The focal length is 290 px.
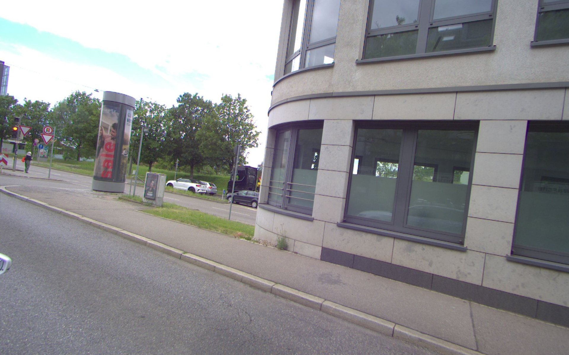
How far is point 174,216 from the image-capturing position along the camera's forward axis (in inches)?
357

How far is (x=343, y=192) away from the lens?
5.76 m

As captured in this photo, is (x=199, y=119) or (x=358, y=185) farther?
(x=199, y=119)

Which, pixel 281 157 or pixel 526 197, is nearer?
pixel 526 197

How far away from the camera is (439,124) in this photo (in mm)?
5076

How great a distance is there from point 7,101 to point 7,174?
1713 inches

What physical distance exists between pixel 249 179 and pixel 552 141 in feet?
87.1

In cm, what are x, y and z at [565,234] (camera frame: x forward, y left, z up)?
(422, -404, -68)

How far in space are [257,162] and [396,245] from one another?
36.7 m

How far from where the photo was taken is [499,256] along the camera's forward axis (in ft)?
14.5

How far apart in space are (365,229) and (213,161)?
38.6m

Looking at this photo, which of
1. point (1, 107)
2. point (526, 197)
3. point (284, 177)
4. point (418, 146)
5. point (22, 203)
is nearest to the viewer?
point (526, 197)

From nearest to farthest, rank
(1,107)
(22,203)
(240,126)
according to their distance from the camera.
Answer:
(22,203) → (240,126) → (1,107)

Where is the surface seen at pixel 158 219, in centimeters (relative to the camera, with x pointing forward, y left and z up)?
(824, 358, -92)

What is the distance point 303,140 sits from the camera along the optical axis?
10148 mm

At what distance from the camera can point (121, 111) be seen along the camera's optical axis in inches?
572

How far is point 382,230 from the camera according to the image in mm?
5439

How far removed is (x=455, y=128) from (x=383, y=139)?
3.22m

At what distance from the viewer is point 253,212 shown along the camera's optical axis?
2354cm

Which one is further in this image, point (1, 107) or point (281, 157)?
point (1, 107)

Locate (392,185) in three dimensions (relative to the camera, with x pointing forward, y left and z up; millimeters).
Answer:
(5485, -2002, 9)

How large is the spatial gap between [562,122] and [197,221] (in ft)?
27.4

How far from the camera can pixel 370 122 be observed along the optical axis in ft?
18.7
